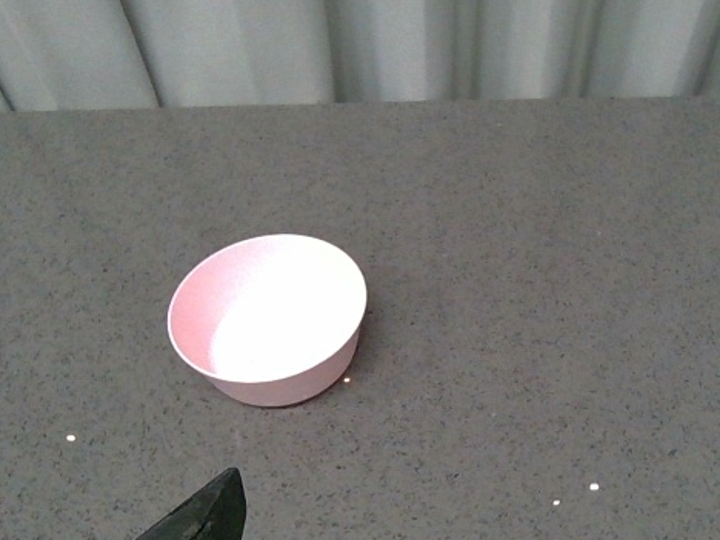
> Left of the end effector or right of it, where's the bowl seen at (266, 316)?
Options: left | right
left
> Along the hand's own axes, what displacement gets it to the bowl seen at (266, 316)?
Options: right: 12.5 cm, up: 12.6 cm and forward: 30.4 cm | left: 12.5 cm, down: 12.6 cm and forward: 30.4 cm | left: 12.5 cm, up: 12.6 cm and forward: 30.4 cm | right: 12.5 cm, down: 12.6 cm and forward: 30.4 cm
left: 12.5 cm, down: 12.6 cm and forward: 30.4 cm
